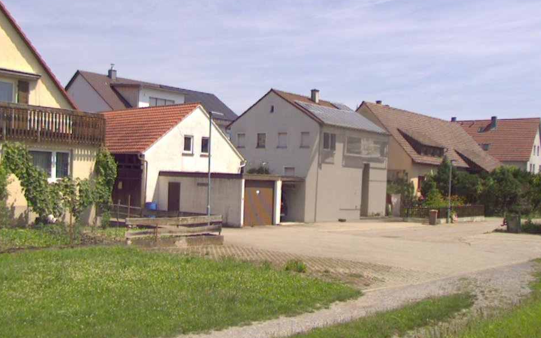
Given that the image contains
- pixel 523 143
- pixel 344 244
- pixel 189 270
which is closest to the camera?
pixel 189 270

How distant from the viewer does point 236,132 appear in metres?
48.0

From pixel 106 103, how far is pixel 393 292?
3639 centimetres

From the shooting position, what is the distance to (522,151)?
83198 mm

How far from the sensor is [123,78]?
49149mm

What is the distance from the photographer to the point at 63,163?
2200 centimetres

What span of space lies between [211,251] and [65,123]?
30.3 ft

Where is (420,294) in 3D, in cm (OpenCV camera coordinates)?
(269, 223, 1086)

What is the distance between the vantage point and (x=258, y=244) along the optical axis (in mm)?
18947

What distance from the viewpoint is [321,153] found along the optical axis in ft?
143

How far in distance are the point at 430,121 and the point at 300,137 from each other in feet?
97.8

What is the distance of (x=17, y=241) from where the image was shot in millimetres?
15037

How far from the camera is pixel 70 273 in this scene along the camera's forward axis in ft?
32.2

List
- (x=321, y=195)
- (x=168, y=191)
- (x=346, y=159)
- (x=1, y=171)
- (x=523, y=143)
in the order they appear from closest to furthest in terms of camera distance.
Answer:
(x=1, y=171), (x=168, y=191), (x=321, y=195), (x=346, y=159), (x=523, y=143)

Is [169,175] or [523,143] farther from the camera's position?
[523,143]

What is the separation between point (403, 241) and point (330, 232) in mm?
4197

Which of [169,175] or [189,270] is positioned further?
[169,175]

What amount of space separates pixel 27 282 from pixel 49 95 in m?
16.0

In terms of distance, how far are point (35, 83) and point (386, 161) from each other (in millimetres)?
41094

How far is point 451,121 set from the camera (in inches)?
2997

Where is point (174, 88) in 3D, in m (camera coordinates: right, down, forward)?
(-9.26, -7.50, 53.50)

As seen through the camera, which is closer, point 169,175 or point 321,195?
point 169,175

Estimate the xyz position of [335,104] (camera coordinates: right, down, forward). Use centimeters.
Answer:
(553, -545, 5157)
